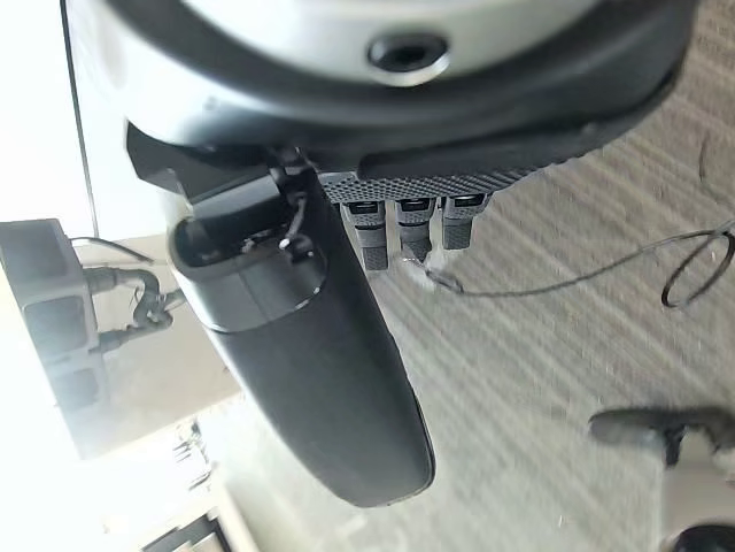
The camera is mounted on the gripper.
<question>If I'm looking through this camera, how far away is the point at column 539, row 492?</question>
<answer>72.5 cm, roughly.</answer>
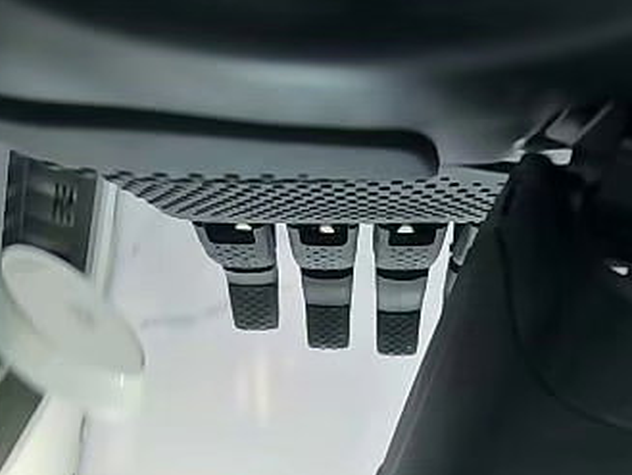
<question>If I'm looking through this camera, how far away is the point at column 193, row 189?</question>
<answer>9.3 cm, roughly.</answer>
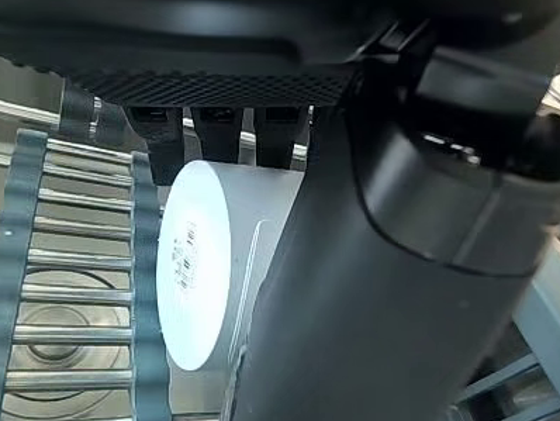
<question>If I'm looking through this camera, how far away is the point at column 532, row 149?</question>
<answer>5.5 cm, roughly.</answer>
